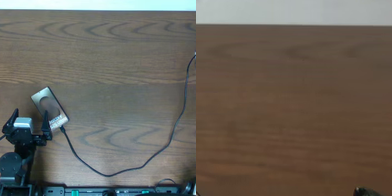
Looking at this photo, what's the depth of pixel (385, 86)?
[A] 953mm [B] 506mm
B
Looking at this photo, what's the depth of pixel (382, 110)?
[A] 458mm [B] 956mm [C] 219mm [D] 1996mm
A
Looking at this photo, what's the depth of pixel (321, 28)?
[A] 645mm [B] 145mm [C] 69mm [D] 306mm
A
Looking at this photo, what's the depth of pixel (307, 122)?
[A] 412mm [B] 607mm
A
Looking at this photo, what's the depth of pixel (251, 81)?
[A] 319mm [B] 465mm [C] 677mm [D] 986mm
B
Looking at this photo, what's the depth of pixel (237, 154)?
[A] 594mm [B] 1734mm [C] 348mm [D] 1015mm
C
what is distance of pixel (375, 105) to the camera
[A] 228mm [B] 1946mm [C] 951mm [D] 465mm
D
